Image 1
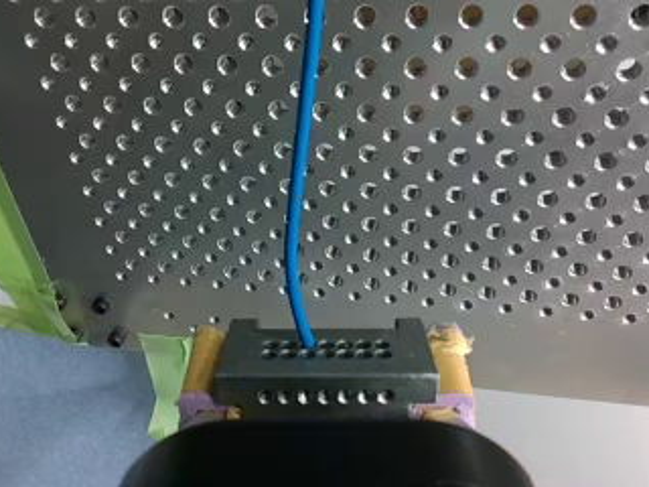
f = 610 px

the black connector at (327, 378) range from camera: 0.103 metres.
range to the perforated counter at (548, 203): 0.279 metres.
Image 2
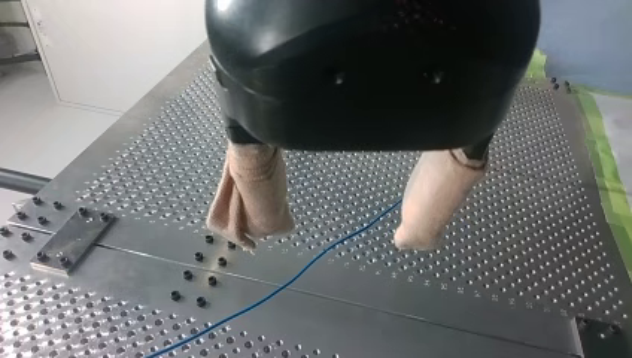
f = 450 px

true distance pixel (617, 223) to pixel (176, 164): 0.656 metres.
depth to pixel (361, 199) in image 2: 0.658 metres.
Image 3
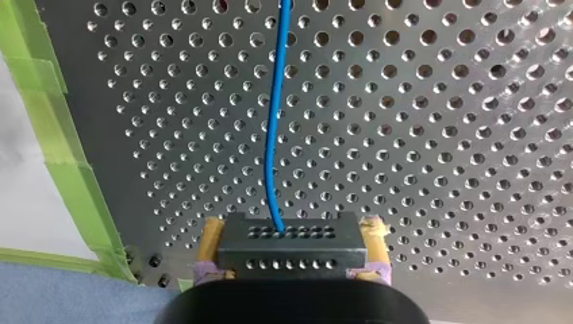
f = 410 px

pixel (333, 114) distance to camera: 0.269 metres.
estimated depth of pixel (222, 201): 0.336 metres.
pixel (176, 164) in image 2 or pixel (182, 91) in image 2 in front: Pixel (176, 164) in image 2.
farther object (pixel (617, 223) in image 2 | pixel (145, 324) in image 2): Pixel (617, 223) in image 2.
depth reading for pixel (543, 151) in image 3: 0.256 metres.
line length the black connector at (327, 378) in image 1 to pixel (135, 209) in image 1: 0.249 metres.
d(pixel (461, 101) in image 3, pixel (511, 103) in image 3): 0.027 metres.
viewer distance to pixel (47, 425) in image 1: 0.496 metres.
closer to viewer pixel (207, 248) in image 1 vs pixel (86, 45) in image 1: Pixel (86, 45) in image 1.
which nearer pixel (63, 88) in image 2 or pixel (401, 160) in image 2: Pixel (401, 160) in image 2.
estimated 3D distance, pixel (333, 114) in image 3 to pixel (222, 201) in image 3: 0.124 metres.
